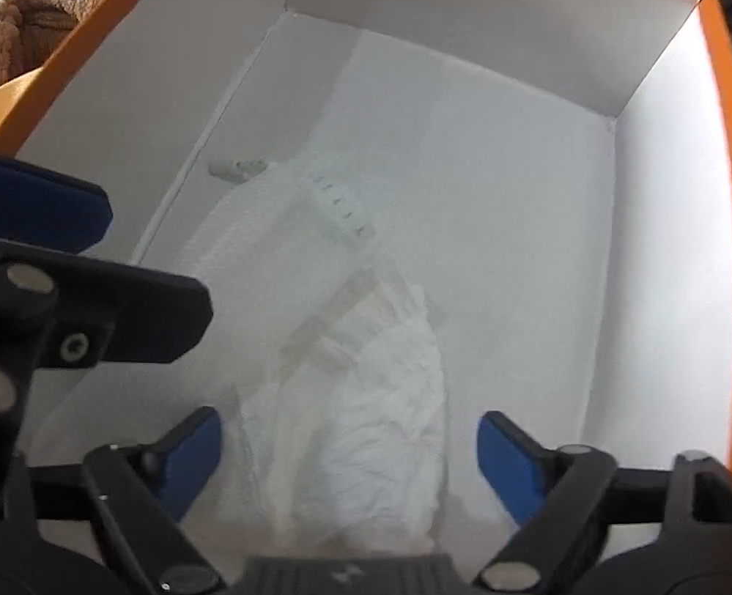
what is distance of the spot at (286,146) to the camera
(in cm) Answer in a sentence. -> The camera is separated from the spot at (286,146) by 24.9 centimeters.
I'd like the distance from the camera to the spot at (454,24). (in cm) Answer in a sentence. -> The distance between the camera and the spot at (454,24) comes out to 26.6 centimeters.
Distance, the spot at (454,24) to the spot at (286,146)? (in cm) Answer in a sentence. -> The spot at (454,24) and the spot at (286,146) are 11.4 centimeters apart.
